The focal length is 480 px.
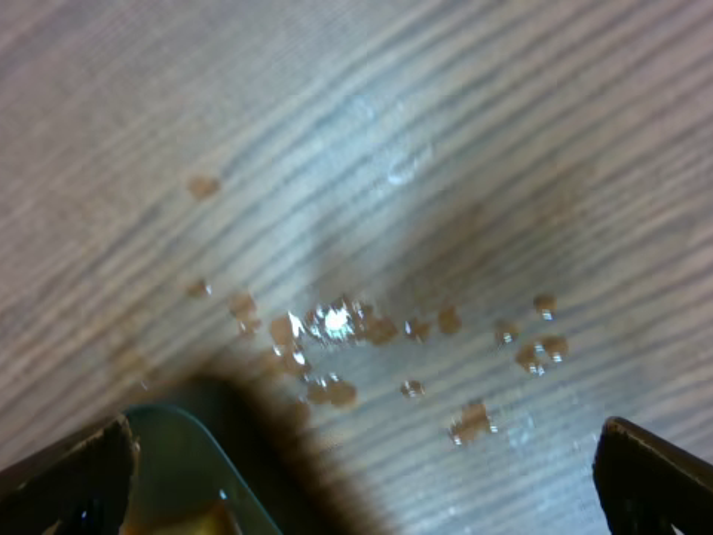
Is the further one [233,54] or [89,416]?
[89,416]

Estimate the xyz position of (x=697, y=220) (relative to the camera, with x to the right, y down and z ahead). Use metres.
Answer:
(0.133, -0.018, 0.185)

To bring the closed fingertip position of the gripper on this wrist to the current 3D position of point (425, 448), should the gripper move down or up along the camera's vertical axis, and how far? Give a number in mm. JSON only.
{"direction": "down", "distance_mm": 46}

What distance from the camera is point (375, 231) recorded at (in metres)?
0.200

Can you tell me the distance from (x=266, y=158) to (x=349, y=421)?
120 mm

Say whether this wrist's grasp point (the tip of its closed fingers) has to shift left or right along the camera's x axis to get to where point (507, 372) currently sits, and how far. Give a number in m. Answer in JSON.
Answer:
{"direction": "right", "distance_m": 0.063}

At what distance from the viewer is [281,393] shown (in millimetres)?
218

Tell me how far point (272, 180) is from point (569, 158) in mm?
119

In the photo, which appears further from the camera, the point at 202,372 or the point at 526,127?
the point at 202,372

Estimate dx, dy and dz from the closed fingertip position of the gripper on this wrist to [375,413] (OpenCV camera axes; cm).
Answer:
(0.7, 3.1, 11.9)

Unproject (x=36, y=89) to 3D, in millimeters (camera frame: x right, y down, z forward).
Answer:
(-138, -77, 207)

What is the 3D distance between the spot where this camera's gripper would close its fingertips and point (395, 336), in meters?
0.113

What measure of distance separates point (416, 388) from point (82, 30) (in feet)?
0.679

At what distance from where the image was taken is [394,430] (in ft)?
0.704

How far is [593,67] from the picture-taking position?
7.08 inches

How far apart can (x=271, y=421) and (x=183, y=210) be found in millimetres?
102

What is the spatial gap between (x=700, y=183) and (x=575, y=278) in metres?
0.058

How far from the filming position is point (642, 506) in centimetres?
8.0

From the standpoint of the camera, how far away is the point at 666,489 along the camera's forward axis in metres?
0.073

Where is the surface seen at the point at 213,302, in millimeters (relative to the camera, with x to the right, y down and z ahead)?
(-63, 15, 214)

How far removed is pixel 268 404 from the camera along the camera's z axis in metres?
0.220

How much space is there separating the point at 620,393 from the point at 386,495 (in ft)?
0.366

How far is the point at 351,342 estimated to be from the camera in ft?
0.689

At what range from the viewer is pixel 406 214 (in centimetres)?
19.8
